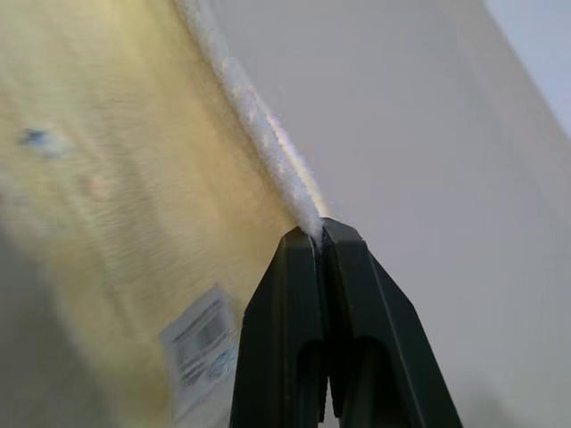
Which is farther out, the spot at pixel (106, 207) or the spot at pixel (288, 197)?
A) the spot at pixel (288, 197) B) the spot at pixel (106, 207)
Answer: B
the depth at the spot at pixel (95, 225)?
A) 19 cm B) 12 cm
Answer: B
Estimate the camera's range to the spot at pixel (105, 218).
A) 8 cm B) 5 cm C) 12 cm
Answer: C
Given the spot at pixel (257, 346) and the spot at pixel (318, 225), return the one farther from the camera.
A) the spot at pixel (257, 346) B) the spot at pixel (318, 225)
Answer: B
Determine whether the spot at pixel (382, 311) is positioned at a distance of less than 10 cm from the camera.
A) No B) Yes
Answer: B
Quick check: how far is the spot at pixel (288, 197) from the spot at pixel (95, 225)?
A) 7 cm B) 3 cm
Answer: A
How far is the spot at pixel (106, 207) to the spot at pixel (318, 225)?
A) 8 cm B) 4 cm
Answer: A
